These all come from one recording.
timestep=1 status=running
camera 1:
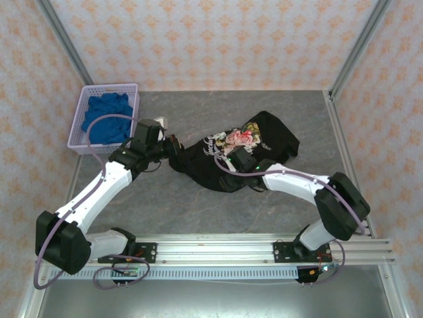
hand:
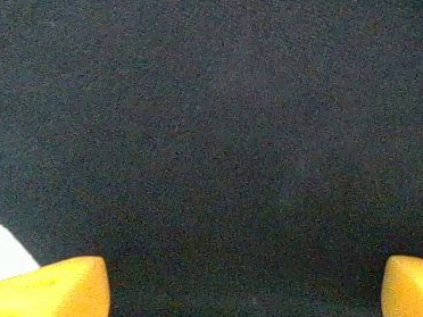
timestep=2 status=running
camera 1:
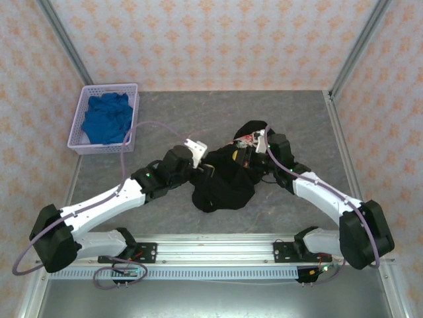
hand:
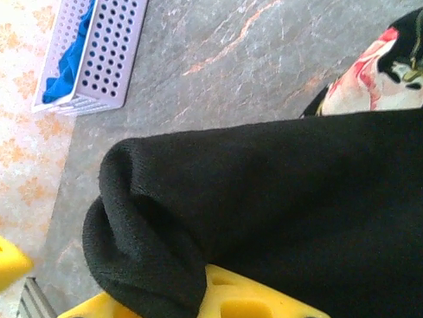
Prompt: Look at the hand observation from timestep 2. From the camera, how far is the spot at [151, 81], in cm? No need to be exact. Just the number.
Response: 47

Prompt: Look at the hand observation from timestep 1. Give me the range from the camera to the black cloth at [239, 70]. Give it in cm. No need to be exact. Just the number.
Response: 9

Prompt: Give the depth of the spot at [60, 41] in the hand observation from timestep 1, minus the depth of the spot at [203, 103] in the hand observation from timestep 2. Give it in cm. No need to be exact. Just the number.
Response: -27

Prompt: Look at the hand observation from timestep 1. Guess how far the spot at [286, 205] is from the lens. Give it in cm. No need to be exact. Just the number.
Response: 9

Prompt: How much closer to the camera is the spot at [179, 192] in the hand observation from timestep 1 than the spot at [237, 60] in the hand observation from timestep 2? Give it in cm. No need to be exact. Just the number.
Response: 24

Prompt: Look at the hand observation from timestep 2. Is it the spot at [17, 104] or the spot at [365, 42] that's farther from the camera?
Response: spot at [17, 104]

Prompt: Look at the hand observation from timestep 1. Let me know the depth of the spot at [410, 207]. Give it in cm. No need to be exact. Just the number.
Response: 9

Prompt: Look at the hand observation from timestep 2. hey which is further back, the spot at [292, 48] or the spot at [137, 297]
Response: spot at [292, 48]

